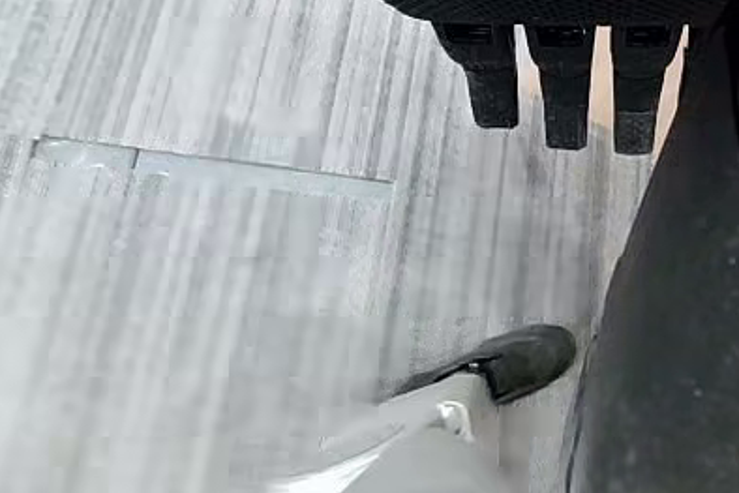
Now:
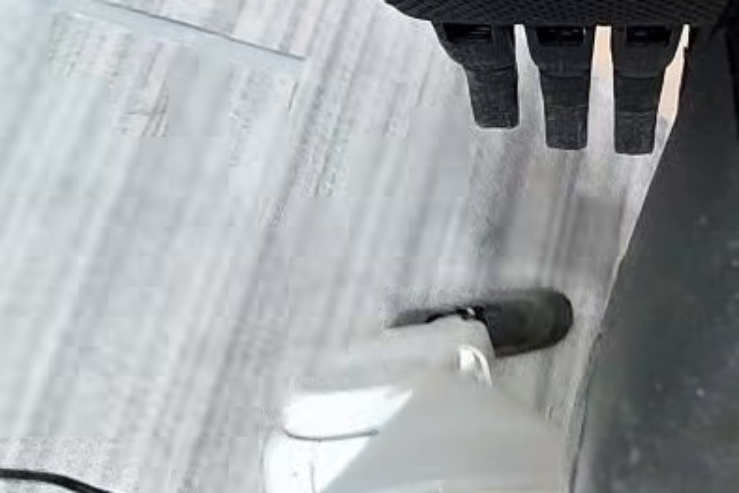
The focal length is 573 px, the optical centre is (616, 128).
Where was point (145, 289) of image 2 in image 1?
[280, 433]
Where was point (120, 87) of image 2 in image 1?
[223, 239]
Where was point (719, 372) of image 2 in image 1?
on the gripper
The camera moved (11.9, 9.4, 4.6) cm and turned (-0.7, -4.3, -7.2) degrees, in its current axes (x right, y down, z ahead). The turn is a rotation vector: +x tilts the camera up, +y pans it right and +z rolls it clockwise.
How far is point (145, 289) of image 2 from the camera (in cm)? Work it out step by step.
In image 1: (280, 433)
Lens distortion: small
Corrected for the turn = (280, 433) rotated by (0.7, 4.3, 7.2) degrees = (304, 372)
Disparity in x = 304 − 145 = 159 px
Pixels from centre = 304 − 616 = -312 px
Depth = (focal length × move right − pixels from centre × move ahead) / disparity = (573 × 11.9 − (-312) × 4.6) / 159 = (6818.7 − (-1435.2)) / 159 = 8253.9 / 159 = 51.9 cm
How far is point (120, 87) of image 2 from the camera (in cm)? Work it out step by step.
In image 1: (223, 239)
Lens distortion: small
Corrected for the turn = (223, 239) rotated by (0.7, 4.3, 7.2) degrees = (274, 182)
Disparity in x = 274 − 120 = 154 px
Pixels from centre = 274 − 616 = -342 px
Depth = (focal length × move right − pixels from centre × move ahead) / disparity = (573 × 11.9 − (-342) × 4.6) / 154 = (6818.7 − (-1573.2)) / 154 = 8391.9 / 154 = 54.5 cm
